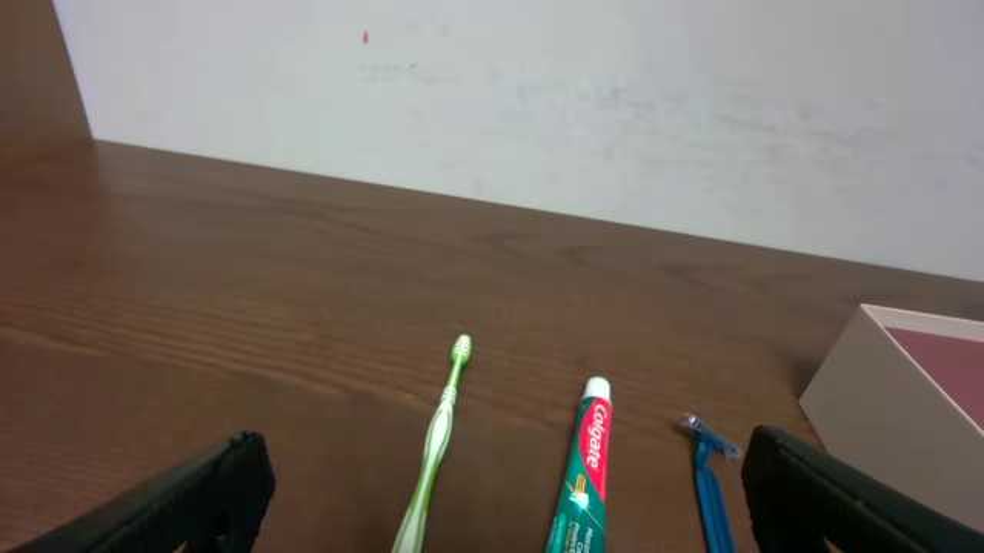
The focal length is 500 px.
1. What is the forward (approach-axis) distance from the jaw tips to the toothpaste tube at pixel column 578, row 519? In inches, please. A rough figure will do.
4in.
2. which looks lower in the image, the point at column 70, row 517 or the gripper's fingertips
The point at column 70, row 517.
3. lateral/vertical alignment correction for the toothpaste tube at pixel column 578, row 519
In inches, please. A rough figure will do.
Right by 2in and down by 6in.
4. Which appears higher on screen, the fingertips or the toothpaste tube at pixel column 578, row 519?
The fingertips.
